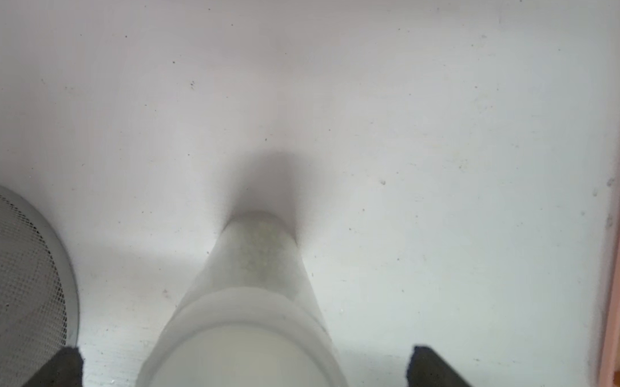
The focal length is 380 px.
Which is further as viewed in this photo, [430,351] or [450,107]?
[450,107]

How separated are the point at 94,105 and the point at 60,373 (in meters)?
0.220

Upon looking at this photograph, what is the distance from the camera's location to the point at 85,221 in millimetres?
257

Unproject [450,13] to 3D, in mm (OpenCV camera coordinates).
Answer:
(97, -120, 282)

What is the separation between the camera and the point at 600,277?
0.303 metres

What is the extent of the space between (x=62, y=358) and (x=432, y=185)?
0.249 metres

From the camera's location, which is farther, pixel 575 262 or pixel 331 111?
pixel 575 262

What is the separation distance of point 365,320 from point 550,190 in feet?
0.494

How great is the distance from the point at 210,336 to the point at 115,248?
0.667 feet

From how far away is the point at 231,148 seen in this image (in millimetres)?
268

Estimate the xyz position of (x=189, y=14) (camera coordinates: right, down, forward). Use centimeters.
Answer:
(-8.8, -12.2, 25.8)

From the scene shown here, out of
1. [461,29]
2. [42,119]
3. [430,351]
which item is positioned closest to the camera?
[430,351]

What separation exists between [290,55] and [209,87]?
2.44 inches

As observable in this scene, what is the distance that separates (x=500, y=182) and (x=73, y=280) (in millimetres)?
306

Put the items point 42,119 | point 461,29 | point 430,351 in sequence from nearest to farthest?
point 430,351 < point 42,119 < point 461,29

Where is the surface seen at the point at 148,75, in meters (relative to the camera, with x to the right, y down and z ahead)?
(-0.117, -0.080, 0.257)

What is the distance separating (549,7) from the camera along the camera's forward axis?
0.953 feet

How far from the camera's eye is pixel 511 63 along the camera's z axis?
0.948 ft

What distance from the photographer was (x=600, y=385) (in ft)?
0.993

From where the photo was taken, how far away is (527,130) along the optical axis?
0.293m

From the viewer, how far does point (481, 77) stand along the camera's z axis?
28.7 centimetres

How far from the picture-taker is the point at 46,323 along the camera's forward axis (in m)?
0.221

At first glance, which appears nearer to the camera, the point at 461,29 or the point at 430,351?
the point at 430,351
